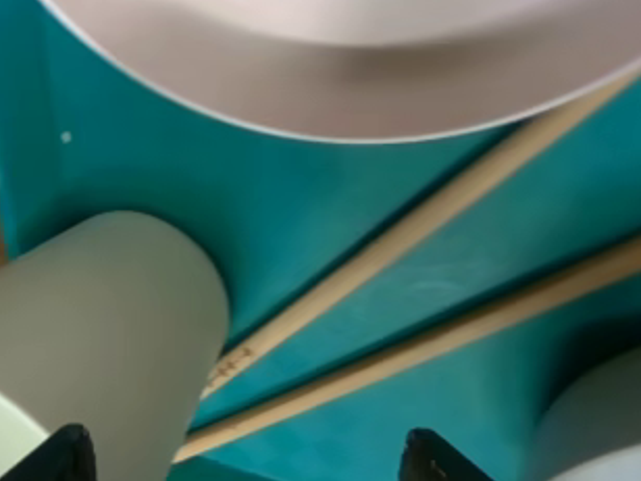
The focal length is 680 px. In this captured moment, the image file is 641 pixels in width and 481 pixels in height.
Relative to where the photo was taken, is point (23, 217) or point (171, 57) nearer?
point (171, 57)

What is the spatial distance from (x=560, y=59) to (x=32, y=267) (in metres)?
0.127

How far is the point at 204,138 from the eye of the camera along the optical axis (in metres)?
0.181

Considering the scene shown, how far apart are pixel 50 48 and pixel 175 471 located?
15.2 cm

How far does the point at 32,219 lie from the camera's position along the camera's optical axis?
0.199 meters

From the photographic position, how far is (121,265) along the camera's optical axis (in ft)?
0.562

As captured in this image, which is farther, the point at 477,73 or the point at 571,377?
the point at 571,377

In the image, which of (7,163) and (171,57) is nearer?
(171,57)

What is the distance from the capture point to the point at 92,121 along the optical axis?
0.617 feet

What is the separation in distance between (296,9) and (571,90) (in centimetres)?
6.3

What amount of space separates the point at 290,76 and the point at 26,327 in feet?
0.265

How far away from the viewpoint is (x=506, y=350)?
18.7 centimetres

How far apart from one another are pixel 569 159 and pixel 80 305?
116mm

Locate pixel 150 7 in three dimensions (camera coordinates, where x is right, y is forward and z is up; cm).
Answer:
(-4.1, 15.7, 5.6)

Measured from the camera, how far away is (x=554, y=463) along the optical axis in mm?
149

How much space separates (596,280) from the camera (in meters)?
0.165

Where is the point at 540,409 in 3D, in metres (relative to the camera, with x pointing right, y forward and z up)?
(0.059, 0.193, -0.046)

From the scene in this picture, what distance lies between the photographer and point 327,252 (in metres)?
0.187

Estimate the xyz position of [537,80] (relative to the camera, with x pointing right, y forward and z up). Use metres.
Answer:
(0.042, 0.135, 0.031)

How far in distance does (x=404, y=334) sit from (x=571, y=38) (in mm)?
91

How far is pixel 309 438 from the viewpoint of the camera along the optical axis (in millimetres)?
224
